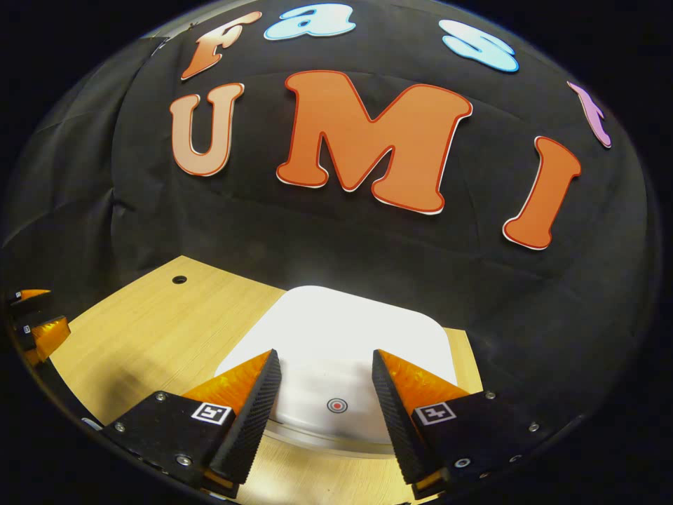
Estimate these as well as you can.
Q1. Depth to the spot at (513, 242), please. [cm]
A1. 38.5

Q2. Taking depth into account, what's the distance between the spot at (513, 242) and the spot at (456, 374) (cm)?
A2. 40.5

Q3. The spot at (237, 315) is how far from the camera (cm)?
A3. 55.0

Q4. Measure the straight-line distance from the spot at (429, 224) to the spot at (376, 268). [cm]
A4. 17.7

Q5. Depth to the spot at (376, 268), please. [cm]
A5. 53.4

